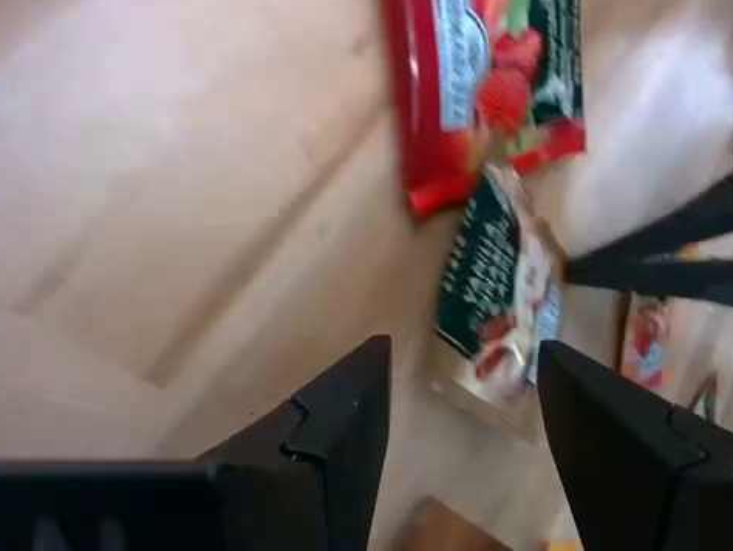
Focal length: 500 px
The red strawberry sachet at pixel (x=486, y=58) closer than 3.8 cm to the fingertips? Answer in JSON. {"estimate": false}
